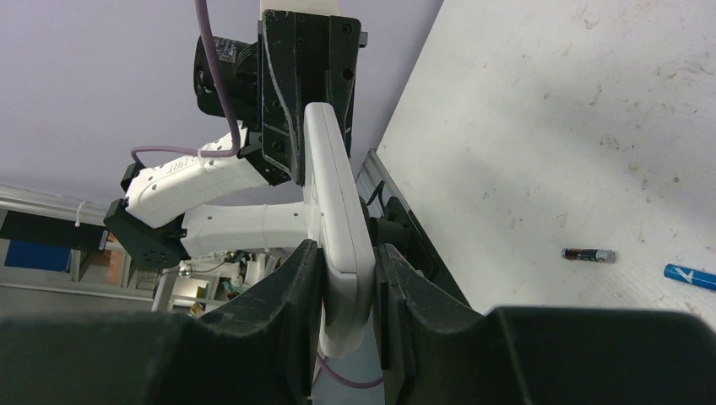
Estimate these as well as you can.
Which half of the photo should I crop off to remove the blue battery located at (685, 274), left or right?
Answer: Right
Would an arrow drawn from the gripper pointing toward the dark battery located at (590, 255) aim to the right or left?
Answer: Right
